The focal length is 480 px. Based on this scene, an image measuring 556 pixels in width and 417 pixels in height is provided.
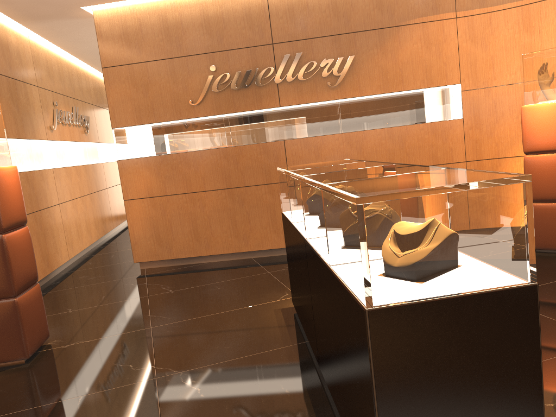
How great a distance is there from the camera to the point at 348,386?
205 cm

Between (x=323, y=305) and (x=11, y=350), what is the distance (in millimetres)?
2602

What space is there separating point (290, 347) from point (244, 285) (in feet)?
5.57

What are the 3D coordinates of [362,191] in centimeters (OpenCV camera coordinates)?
(29, -6, 167)

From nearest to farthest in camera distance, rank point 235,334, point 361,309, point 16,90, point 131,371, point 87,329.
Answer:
point 361,309
point 131,371
point 235,334
point 87,329
point 16,90

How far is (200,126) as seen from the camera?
598 cm

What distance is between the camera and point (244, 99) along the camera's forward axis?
19.3ft

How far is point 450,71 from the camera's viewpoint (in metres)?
5.64

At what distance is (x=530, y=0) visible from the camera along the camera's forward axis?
5.28 m

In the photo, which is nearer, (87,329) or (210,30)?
(87,329)

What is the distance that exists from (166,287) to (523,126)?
408cm

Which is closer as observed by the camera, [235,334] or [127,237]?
[235,334]

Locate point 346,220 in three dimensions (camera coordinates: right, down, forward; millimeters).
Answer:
(243, 44, 1716)

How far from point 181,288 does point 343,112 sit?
280cm

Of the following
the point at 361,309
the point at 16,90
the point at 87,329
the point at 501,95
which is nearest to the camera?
the point at 361,309

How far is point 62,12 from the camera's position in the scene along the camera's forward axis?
588cm

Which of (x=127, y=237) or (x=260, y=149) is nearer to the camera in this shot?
(x=260, y=149)

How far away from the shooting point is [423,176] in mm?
1944

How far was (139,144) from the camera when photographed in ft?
19.9

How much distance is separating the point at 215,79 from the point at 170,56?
2.04ft

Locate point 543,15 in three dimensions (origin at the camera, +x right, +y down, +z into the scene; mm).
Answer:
(2887, -2097, 5231)

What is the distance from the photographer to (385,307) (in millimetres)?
1597

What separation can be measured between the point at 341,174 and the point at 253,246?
3715mm
